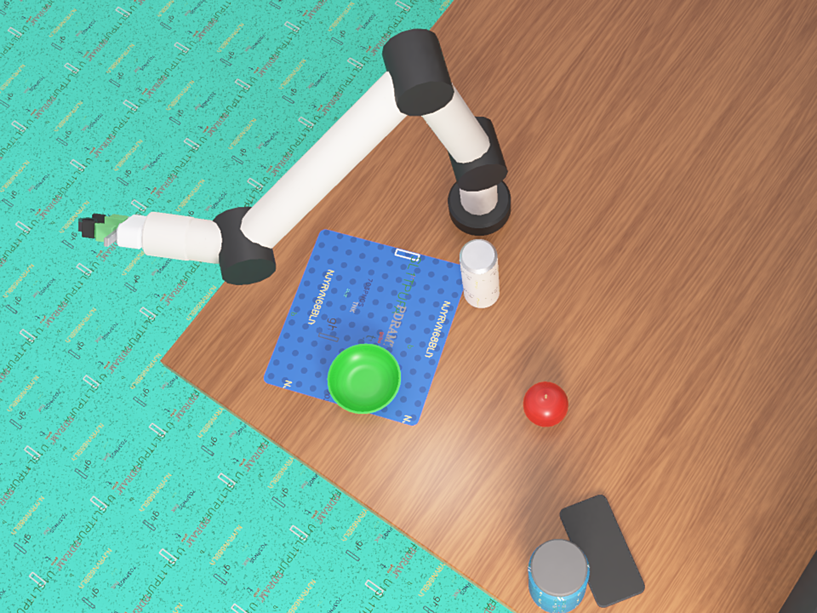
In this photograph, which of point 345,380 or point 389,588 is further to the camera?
point 389,588

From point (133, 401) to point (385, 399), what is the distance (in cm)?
93.1

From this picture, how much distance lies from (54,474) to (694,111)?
4.730 feet

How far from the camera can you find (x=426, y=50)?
4.959ft

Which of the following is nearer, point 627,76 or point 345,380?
point 345,380

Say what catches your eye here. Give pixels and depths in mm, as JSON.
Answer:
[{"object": "can", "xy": [480, 272], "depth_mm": 1730}, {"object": "phone", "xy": [602, 551], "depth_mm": 1691}]

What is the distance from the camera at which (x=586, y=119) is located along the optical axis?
1.956 m

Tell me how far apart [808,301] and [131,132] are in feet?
5.275

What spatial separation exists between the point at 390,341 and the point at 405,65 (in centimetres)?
48.1

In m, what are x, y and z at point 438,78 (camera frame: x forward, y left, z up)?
(1.497, -0.036, 0.273)

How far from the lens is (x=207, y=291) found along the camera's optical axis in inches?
103.88

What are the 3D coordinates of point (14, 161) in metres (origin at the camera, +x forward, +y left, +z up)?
(2.805, 0.886, 0.326)

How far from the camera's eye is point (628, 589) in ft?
5.475

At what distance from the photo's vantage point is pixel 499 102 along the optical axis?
1.982m

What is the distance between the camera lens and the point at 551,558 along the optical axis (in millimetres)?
1568

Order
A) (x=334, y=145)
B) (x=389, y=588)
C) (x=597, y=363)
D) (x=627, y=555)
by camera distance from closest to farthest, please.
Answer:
1. (x=334, y=145)
2. (x=627, y=555)
3. (x=597, y=363)
4. (x=389, y=588)

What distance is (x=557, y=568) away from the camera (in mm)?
1563

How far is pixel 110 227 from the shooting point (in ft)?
5.380
